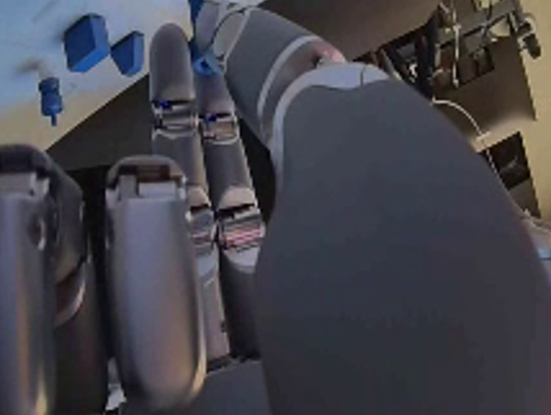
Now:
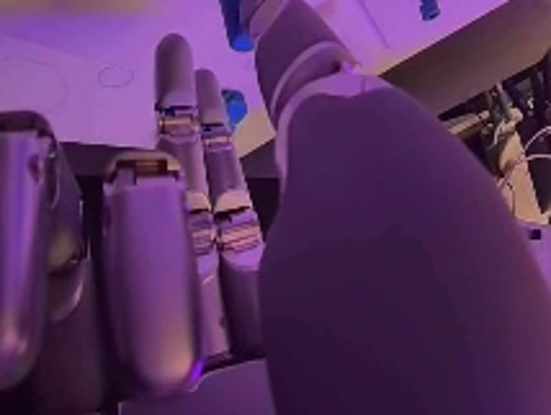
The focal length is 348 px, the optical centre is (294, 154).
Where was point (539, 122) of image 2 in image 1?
[422, 90]
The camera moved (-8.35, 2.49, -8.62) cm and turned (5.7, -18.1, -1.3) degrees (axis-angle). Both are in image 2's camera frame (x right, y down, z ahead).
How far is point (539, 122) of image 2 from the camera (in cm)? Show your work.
Match in image 1: (422, 90)
Lens distortion: too large to triangulate
Depth ≈ 76.6 cm
